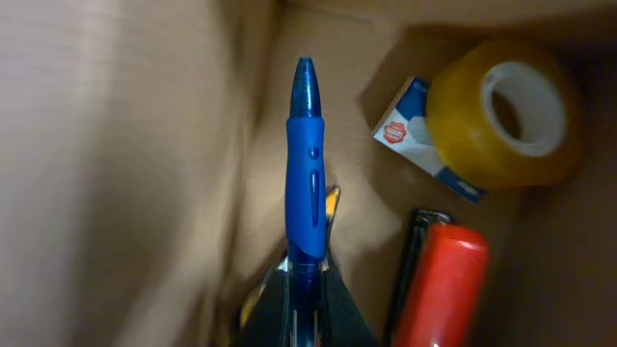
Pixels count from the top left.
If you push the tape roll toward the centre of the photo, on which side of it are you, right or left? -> right
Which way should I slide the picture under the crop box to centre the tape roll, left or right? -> left
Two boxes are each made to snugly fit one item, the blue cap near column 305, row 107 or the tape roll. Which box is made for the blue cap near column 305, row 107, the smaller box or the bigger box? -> the smaller box
